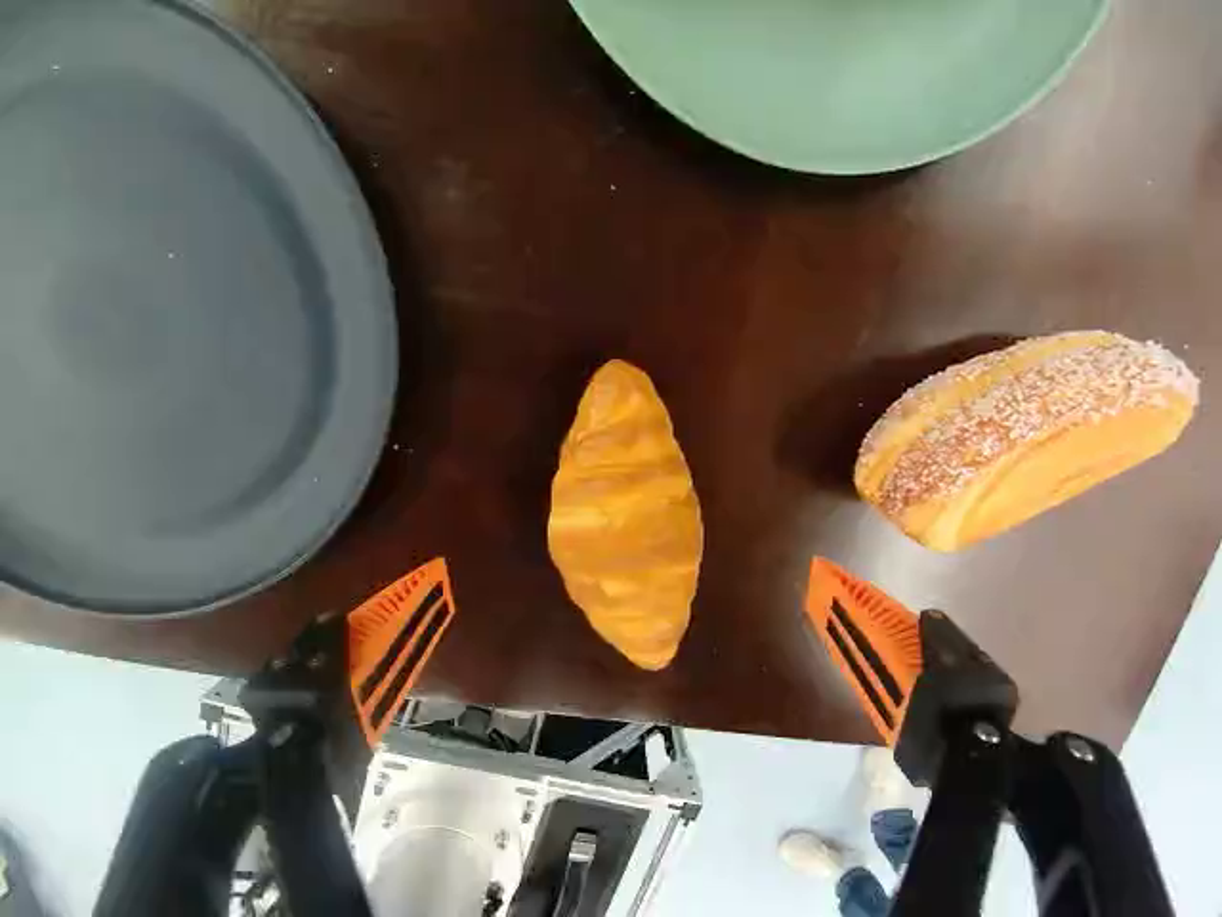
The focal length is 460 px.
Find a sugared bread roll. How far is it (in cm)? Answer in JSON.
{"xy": [1033, 421], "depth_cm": 16.7}
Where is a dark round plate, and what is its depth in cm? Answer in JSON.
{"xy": [201, 363], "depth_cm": 19.1}
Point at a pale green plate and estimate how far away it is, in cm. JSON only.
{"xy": [833, 86], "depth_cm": 18.3}
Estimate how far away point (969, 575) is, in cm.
24.7
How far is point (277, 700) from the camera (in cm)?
10.5
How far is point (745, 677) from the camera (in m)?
0.25
